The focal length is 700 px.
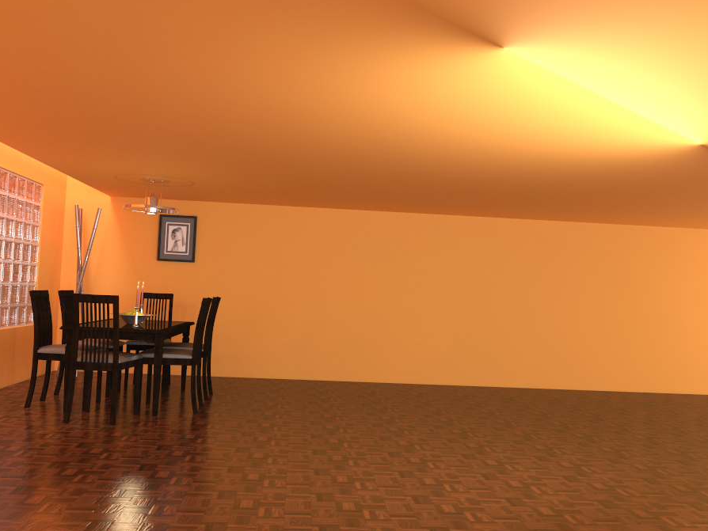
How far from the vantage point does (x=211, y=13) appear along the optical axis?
2.12 meters

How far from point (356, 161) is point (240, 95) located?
151cm

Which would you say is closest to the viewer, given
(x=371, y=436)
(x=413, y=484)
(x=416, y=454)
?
(x=413, y=484)

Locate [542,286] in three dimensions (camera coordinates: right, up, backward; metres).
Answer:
(1.93, -0.21, -7.17)

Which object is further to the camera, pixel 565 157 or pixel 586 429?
pixel 586 429

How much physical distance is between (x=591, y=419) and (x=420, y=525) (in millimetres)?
3117

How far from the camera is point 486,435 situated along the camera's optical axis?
456cm

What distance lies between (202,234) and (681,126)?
4.78 metres

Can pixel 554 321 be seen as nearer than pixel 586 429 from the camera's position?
No

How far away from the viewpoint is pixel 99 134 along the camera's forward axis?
3982 millimetres

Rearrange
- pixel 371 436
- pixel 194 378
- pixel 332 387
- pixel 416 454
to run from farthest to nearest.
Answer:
pixel 332 387 > pixel 194 378 > pixel 371 436 > pixel 416 454

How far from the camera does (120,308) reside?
22.4ft

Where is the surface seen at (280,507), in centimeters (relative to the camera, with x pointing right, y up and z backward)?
(-30, -99, -286)

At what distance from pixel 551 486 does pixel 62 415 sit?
307cm

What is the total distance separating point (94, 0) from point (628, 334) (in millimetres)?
6453

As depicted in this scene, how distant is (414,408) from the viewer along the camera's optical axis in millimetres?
5500

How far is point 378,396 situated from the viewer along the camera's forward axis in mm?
6087

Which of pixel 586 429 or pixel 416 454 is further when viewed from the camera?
pixel 586 429

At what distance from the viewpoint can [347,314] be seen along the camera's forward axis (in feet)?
23.0

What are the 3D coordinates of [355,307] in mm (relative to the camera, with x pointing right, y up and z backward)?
(12, -419, -7010)

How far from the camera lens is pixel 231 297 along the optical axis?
6920mm

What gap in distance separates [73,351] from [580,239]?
5030mm

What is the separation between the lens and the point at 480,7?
78.5 inches
